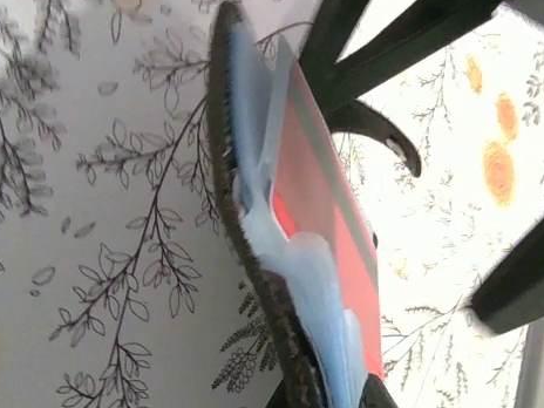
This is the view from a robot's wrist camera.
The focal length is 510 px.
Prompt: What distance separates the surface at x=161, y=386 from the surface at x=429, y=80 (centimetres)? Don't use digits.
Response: Eighteen centimetres

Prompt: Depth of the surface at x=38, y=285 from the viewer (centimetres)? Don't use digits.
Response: Twelve centimetres

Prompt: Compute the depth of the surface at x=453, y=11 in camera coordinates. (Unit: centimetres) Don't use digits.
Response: Sixteen centimetres

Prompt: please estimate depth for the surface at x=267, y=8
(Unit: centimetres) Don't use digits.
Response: Eighteen centimetres

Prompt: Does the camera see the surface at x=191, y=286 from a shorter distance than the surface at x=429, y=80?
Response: Yes

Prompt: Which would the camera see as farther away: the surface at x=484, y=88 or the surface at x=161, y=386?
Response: The surface at x=484, y=88

